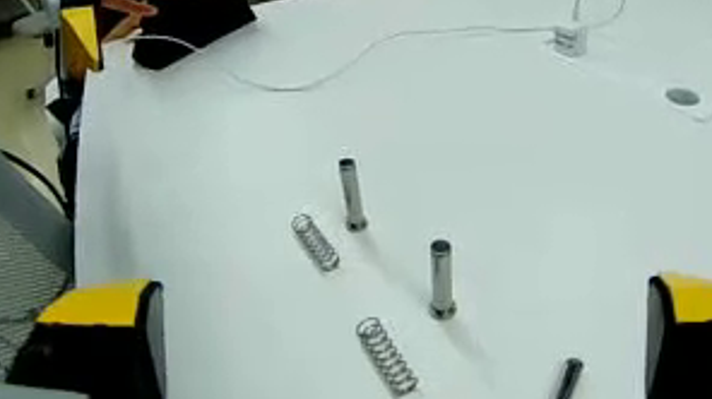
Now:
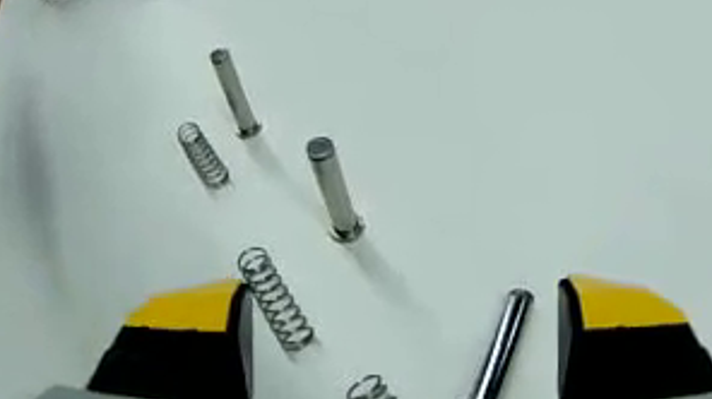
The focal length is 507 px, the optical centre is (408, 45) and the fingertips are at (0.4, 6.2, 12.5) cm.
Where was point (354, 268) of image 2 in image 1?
[446, 337]
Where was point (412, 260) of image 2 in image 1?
[494, 335]
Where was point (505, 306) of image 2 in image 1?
[562, 370]
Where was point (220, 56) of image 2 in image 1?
[347, 164]
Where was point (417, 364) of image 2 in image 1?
out of view
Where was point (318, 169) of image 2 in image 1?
[436, 263]
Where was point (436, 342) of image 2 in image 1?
[510, 392]
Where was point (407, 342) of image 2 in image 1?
[489, 391]
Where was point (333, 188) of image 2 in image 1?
[442, 278]
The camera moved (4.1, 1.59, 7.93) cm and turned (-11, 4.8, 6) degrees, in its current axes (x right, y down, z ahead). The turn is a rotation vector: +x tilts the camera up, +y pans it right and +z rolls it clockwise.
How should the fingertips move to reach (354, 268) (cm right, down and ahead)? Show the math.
Match in image 1: (446, 337)
Lens distortion: too large to triangulate
Depth by eye ≈ 21.2 cm
Right of the camera ≈ -2.4 cm
Down from the camera ≈ 10.0 cm
From the fingertips = (right, down, depth) − fingertips = (-2.4, 10.0, 21.2) − (0.4, 6.2, 12.5) = (-2.8, 3.8, 8.7) cm
If I closed now, would that point be between the fingertips? no
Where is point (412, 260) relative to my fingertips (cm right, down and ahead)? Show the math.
Match in image 1: (494, 335)
Lens distortion: too large to triangulate
Depth by eye ≈ 21.3 cm
Right of the camera ≈ 0.2 cm
Down from the camera ≈ 9.7 cm
From the fingertips = (right, down, depth) − fingertips = (0.2, 9.7, 21.3) − (0.4, 6.2, 12.5) = (-0.2, 3.5, 8.8) cm
If I closed now, would that point be between the fingertips? no
